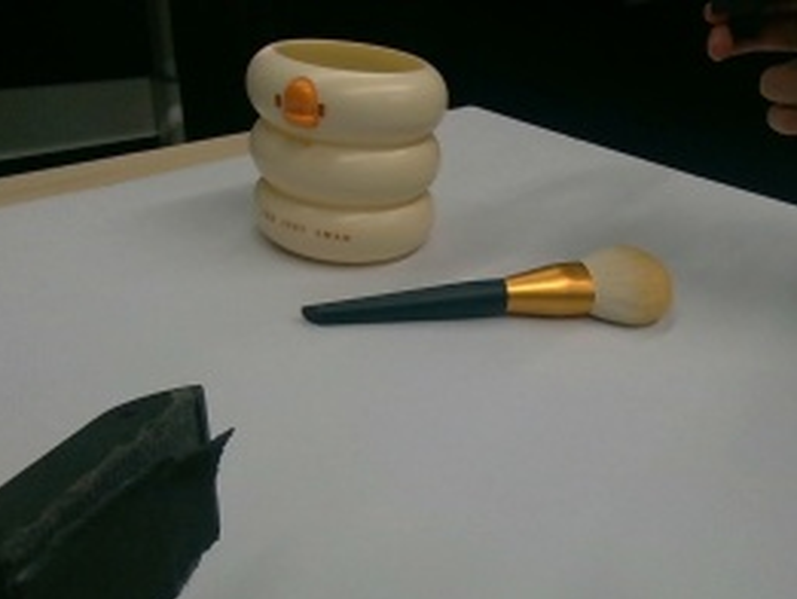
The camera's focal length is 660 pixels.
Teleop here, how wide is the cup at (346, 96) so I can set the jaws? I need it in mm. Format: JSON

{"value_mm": 96}

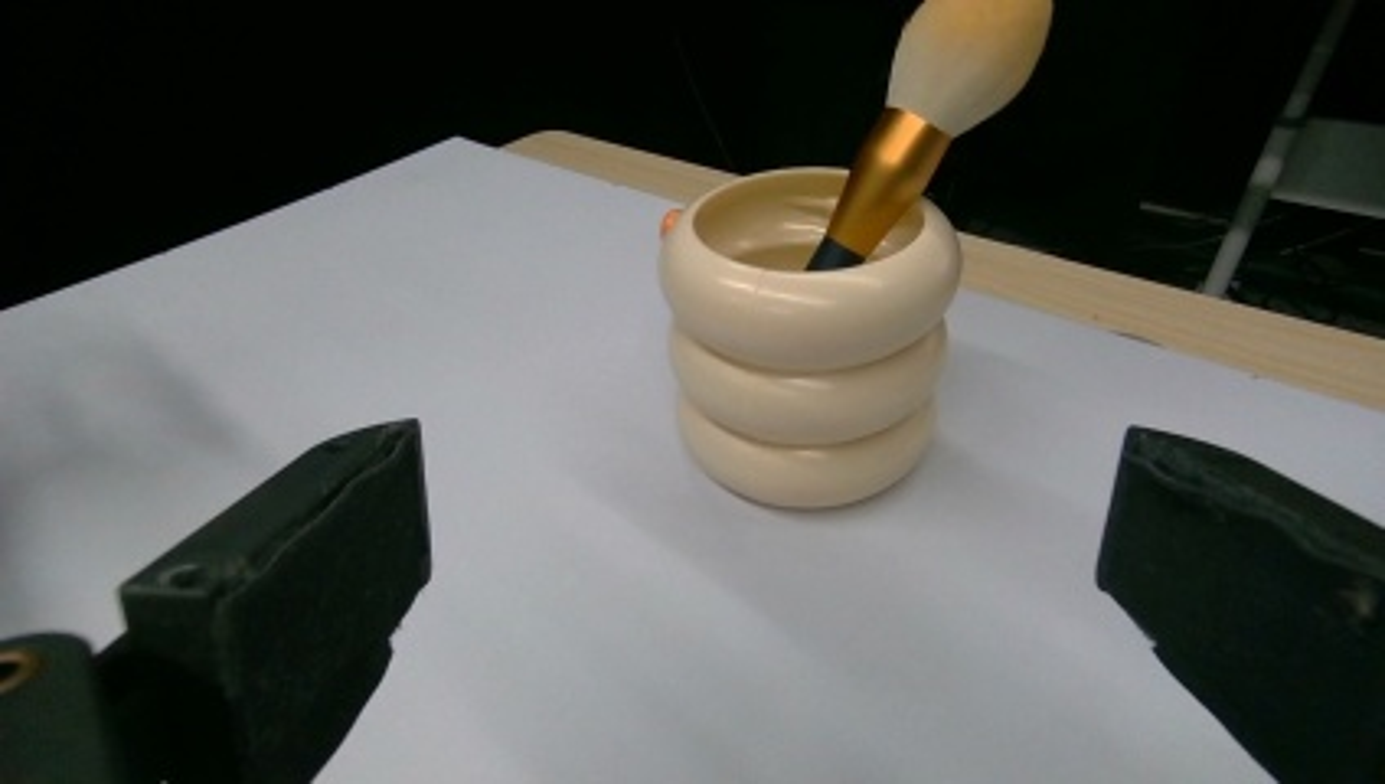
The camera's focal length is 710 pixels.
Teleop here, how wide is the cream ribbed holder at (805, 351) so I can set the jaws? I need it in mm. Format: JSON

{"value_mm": 94}

